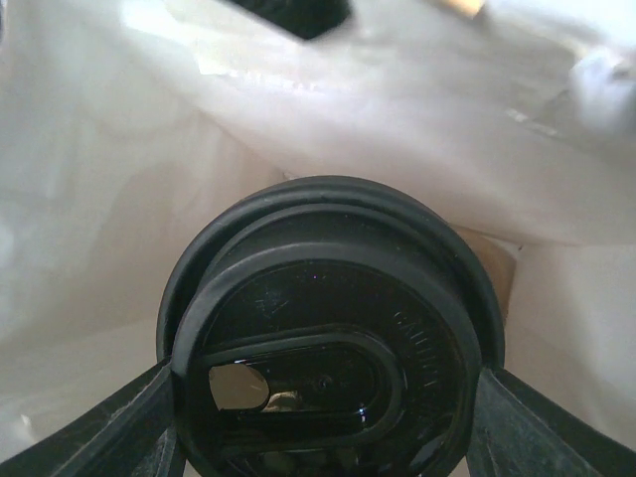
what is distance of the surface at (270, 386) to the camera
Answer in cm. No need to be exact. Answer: 9 centimeters
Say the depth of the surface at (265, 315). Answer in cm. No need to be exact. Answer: 8 centimeters
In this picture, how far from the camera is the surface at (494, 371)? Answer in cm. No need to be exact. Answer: 8 centimeters
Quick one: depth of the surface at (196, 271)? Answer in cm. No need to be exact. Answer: 9 centimeters
